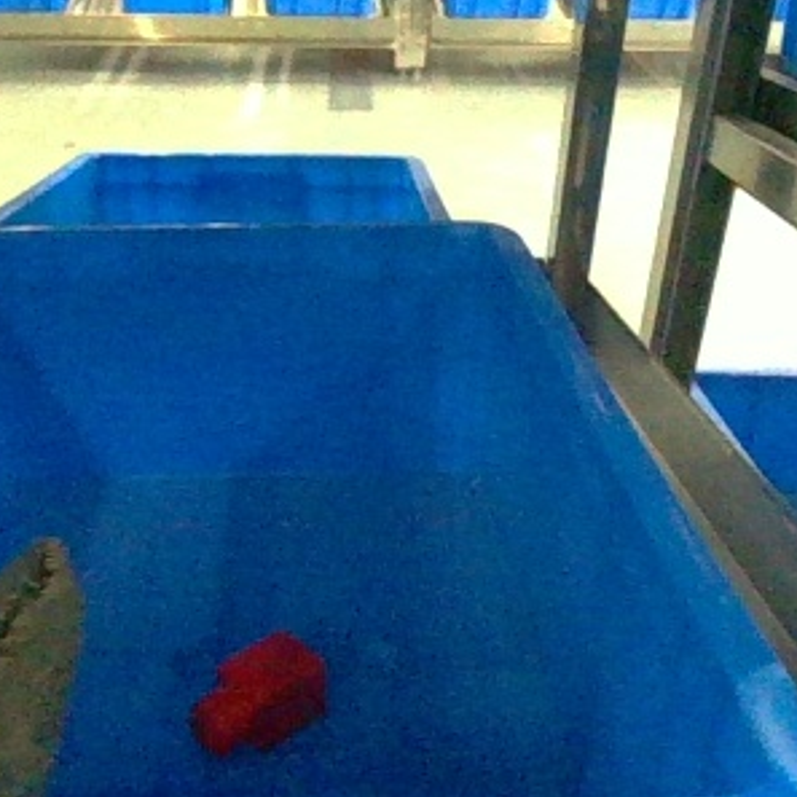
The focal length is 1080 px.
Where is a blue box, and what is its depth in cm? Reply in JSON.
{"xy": [97, 189], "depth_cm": 101.9}
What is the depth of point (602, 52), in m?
0.947
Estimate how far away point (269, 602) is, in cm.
55.6
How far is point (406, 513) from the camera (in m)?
0.629
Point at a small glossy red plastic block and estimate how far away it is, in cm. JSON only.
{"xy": [272, 685], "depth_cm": 45.6}
